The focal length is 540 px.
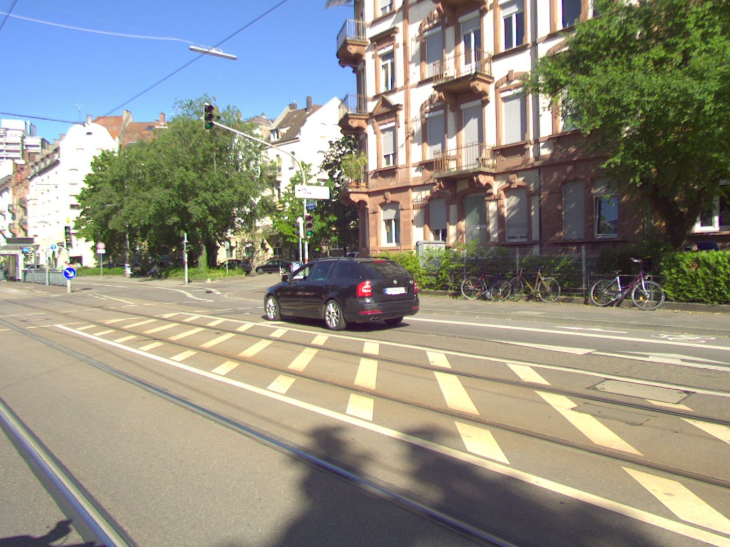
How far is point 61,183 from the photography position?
7474cm

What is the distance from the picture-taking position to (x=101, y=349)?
406 inches

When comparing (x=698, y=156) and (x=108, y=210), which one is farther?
(x=108, y=210)

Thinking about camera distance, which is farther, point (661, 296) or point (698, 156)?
point (661, 296)

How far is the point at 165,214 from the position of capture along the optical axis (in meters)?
36.5

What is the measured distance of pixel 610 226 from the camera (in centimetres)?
1833

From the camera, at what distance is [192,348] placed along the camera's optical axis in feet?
33.2

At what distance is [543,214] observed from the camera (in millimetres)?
19504

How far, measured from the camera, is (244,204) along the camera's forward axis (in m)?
39.1

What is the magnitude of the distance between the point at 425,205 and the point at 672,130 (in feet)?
43.8

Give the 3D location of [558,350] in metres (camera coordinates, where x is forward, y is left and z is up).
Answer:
(8.24, -2.99, -1.16)

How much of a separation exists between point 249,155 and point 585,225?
31.3m

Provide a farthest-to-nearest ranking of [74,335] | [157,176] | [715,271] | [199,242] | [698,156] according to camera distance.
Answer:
[199,242] > [157,176] > [74,335] > [715,271] > [698,156]

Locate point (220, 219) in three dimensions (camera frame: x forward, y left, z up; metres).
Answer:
(39.72, 10.57, 3.83)

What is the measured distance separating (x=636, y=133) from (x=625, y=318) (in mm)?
4201

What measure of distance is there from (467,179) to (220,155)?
2363 centimetres

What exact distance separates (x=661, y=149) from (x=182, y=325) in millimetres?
12453

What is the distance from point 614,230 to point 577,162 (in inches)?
102

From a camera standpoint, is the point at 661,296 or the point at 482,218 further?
the point at 482,218

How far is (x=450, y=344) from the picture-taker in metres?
9.44

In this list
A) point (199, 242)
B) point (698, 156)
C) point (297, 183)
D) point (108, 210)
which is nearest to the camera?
point (698, 156)

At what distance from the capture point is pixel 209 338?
11.5m

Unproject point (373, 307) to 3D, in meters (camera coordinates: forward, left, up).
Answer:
(9.79, -0.16, -0.60)
